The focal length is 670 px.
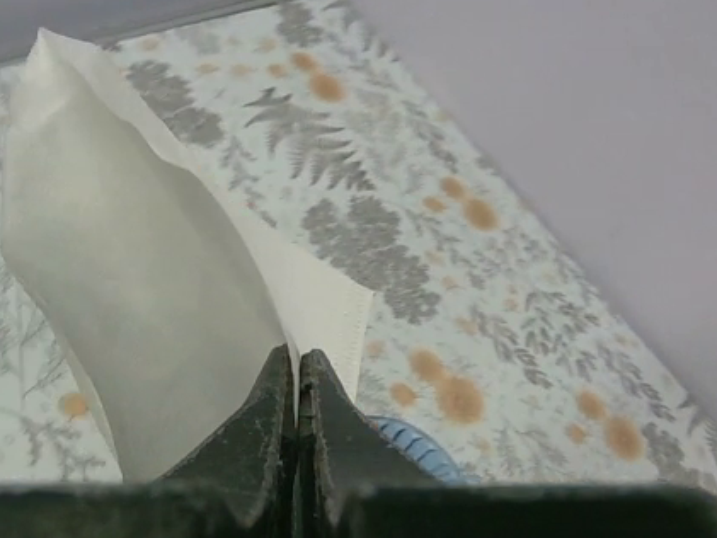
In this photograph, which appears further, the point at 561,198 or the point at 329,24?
the point at 329,24

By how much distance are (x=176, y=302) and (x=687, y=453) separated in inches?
25.59

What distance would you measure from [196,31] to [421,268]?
1.132 ft

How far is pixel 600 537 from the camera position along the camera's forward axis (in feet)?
0.108

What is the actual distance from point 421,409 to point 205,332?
44.3cm

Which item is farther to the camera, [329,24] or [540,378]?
[329,24]

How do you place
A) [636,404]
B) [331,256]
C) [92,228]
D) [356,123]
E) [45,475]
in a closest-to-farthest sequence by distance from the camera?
[92,228], [45,475], [331,256], [636,404], [356,123]

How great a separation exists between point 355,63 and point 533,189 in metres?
0.247

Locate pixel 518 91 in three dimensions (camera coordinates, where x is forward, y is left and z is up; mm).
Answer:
(714, -166, 185)

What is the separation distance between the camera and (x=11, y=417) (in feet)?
1.441

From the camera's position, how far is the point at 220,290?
15.0 centimetres

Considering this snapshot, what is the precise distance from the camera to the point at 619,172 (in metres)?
0.674

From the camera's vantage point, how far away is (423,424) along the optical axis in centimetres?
56.5

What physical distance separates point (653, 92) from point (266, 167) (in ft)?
1.174

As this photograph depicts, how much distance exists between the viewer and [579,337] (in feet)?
2.250

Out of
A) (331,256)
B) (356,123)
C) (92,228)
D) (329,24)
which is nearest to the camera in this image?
(92,228)

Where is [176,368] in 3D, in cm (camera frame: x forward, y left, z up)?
(14.9, 4.2, -2.3)

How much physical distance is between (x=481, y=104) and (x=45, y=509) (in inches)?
29.98

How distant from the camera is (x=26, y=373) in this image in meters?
0.458

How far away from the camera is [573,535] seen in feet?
0.108

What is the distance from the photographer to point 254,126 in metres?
0.663

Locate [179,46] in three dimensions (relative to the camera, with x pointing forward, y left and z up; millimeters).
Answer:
(680, 185, 229)

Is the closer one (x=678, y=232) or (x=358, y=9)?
(x=678, y=232)
